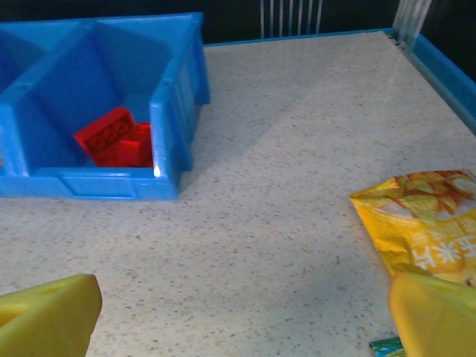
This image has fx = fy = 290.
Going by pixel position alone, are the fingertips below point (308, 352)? no
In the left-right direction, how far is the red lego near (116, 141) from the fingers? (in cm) left 14.5 cm
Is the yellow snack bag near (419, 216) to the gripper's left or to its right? right
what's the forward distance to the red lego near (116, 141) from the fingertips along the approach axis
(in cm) about 25.4 cm
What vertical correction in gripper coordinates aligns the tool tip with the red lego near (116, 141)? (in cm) down 3.5 cm
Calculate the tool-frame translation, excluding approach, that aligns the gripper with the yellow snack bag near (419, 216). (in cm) right 15.2 cm, down 6.4 cm
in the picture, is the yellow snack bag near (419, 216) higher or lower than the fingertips higher
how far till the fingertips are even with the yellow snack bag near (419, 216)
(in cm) about 14.1 cm
